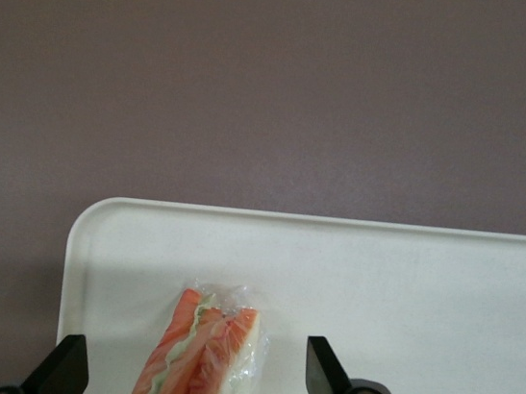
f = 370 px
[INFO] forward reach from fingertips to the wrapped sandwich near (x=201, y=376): 1.2 cm
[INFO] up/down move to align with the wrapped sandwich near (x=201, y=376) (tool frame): down by 2.4 cm
